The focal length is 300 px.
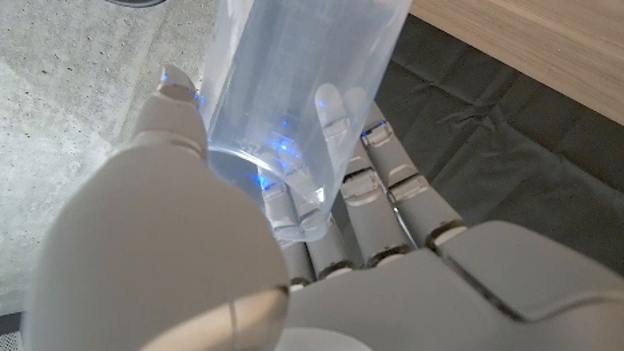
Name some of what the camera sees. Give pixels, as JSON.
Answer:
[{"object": "cup", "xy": [303, 72]}]

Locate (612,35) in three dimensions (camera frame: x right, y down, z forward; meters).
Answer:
(0.291, -0.123, 0.320)

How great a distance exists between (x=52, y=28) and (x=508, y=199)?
1.065m

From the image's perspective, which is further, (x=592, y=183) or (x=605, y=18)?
(x=592, y=183)

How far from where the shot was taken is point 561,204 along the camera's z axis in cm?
47.1

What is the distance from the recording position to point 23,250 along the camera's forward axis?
97.7cm

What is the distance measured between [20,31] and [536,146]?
1103mm

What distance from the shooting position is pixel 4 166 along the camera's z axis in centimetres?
81.2

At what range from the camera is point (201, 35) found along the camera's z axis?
0.994 meters

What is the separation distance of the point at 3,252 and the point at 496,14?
4.799 ft

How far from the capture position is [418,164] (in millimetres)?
602

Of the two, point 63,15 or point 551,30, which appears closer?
point 551,30

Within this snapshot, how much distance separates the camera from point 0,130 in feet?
2.507

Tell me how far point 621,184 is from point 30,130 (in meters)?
1.291

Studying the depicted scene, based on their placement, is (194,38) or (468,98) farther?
(194,38)

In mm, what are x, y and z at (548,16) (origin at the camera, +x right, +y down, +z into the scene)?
(260, -159, 361)

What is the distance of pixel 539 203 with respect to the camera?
48.6 cm

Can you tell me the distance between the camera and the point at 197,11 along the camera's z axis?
0.947 m
